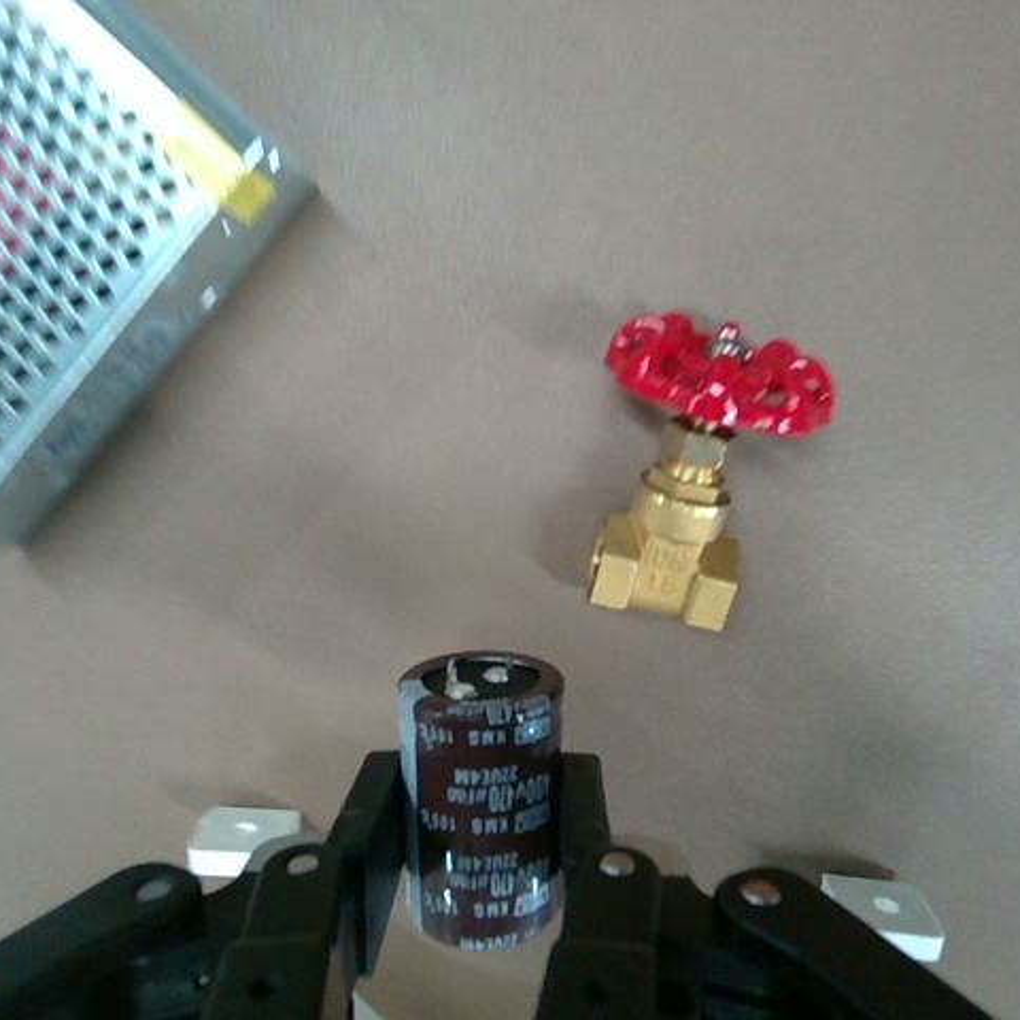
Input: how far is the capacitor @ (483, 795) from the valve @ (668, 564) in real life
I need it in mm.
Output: about 83 mm
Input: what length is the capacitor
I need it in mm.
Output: about 52 mm
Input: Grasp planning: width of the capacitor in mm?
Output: about 26 mm
